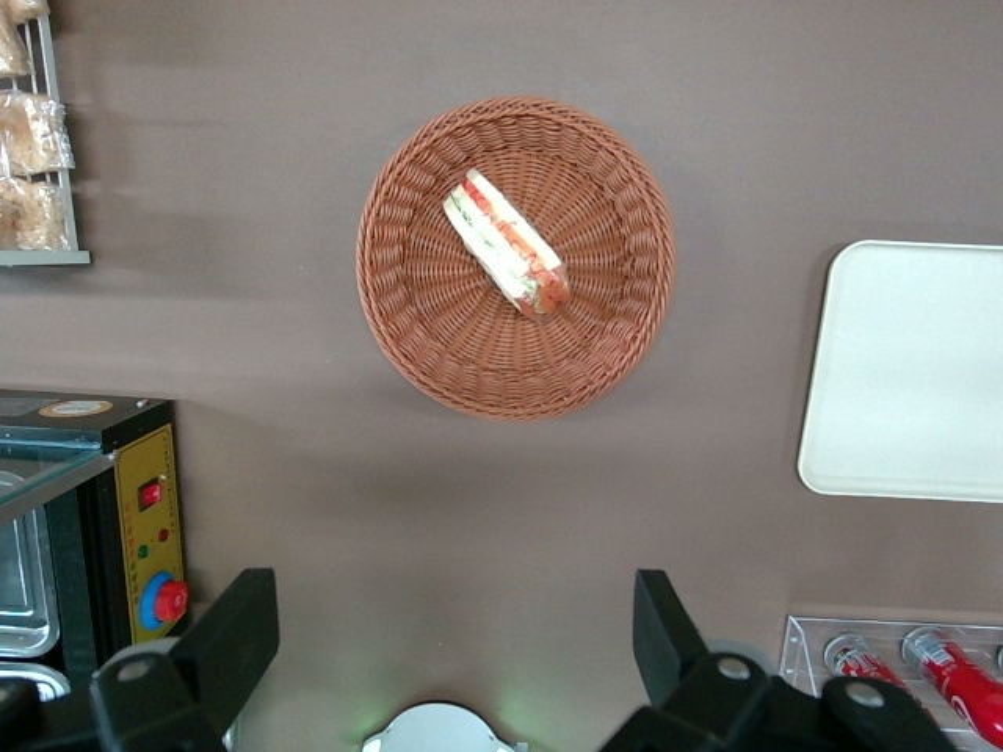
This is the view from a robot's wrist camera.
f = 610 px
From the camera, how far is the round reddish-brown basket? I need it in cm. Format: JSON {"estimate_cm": 61.0}
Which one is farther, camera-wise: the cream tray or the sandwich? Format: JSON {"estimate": "cream tray"}
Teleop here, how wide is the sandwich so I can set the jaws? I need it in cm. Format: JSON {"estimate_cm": 5.2}
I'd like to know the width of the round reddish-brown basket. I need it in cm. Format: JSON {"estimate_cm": 29.3}
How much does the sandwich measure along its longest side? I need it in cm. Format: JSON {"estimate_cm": 14.3}
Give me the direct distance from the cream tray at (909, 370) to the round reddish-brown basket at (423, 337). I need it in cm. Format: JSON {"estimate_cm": 49.9}
